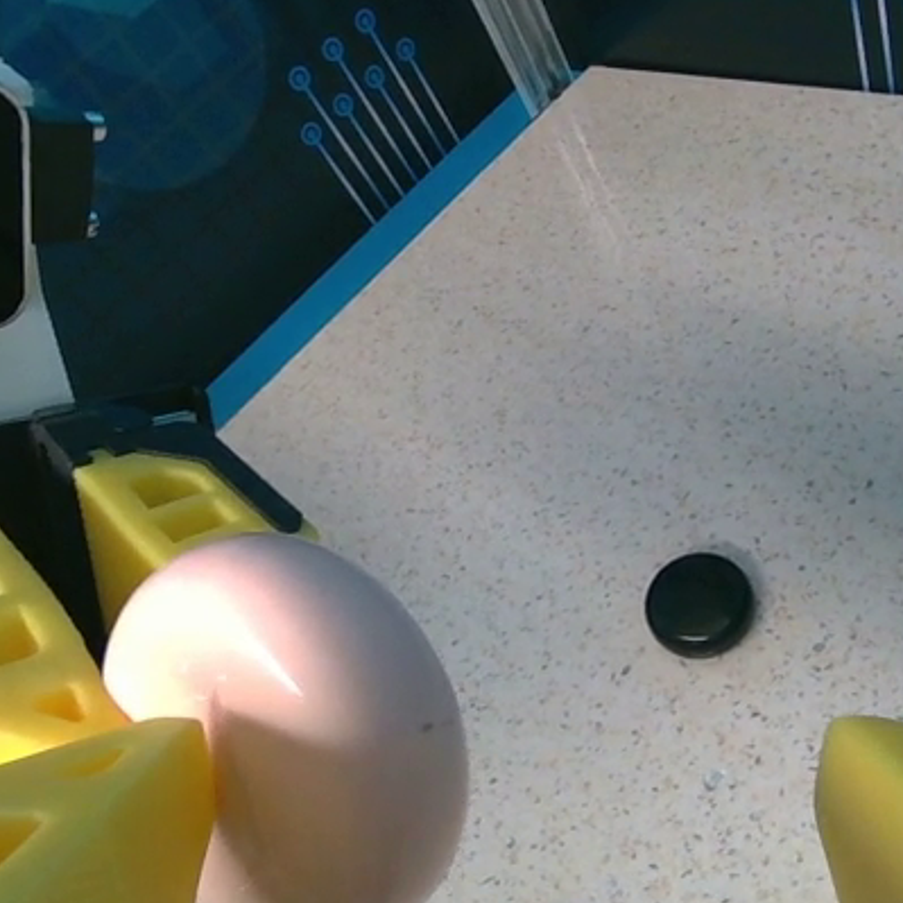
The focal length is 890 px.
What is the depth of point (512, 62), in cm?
79.8
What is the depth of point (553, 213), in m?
0.66
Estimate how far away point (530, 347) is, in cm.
57.4
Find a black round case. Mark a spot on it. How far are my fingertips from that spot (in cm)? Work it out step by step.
Where the fingertips would meet: pixel (514, 761), depth: about 9.3 cm
Black round case: pixel (700, 607), depth: about 39.0 cm
Ahead = object depth - fingertip depth = 39.0 - 9.3 = 29.7 cm
Right of the fingertips: about 8.6 cm
Down from the fingertips: about 4.3 cm
Total distance = sqrt(ahead^2 + right^2 + down^2) = sqrt(29.7^2 + 8.6^2 + 4.3^2) = 31.2 cm
